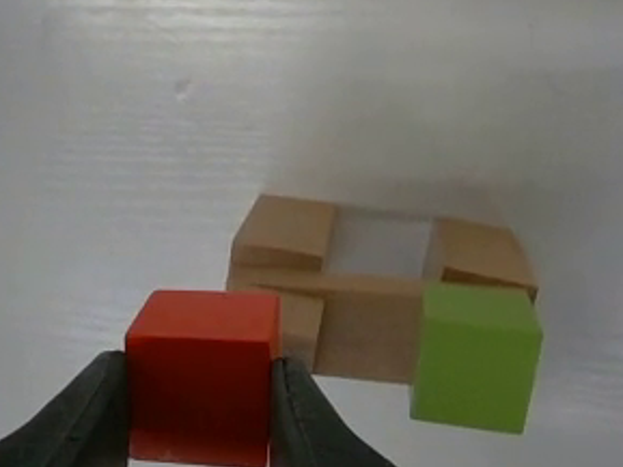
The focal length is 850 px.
### right or left: where does the red block near (201, 347) have to go to get to the lime green block near (479, 336)?
Right.

### Does the lime green block near (479, 336) have a width larger than 1.4 cm?
Yes.

